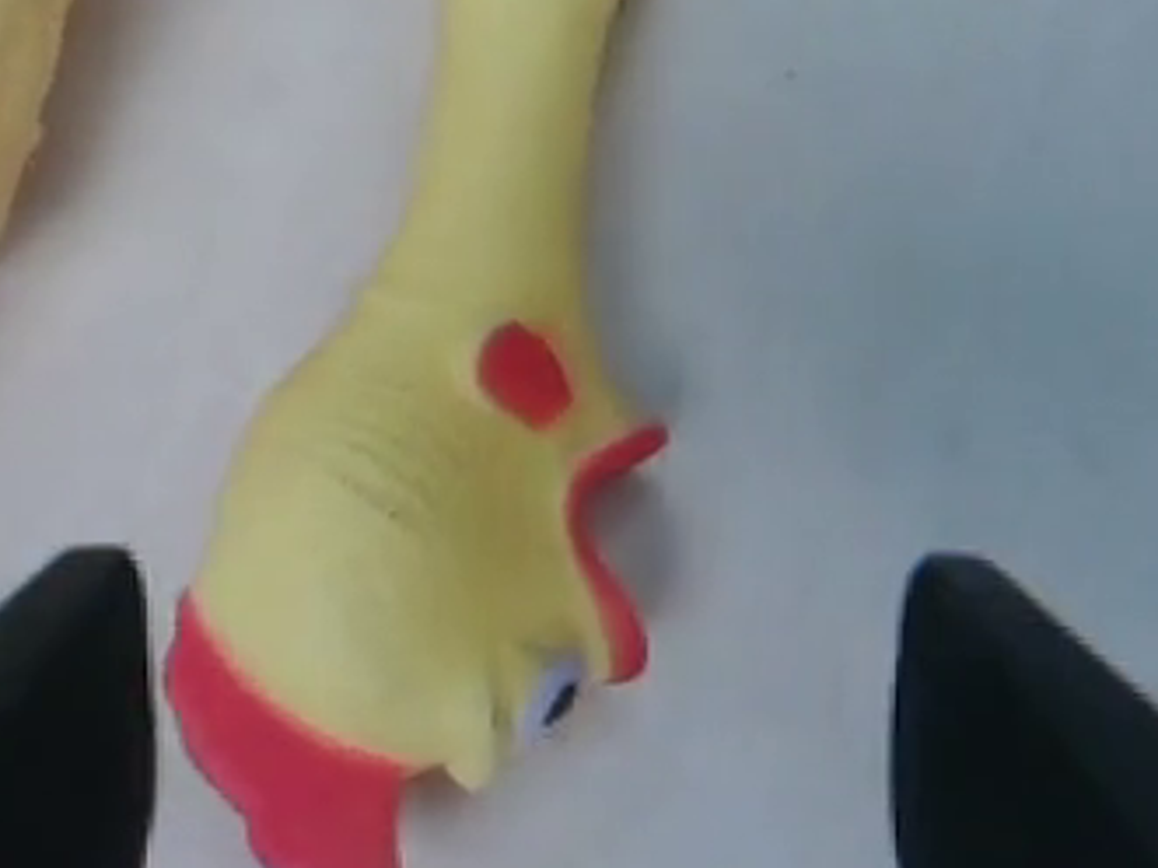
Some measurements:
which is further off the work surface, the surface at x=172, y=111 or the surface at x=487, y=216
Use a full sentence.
The one that's higher is the surface at x=487, y=216.
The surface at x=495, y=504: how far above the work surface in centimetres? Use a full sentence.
Relative to the work surface, the height of the surface at x=495, y=504 is 2.7 centimetres.
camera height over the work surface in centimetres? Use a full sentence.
The lens's height over the work surface is 23.9 centimetres.
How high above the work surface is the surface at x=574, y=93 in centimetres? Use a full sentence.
The surface at x=574, y=93 is 2.0 centimetres above the work surface.
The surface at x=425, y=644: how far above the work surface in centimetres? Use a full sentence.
Measured up from the work surface, the surface at x=425, y=644 is at 3.0 centimetres.
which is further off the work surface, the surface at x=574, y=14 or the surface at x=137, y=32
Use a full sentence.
The one that's higher is the surface at x=574, y=14.
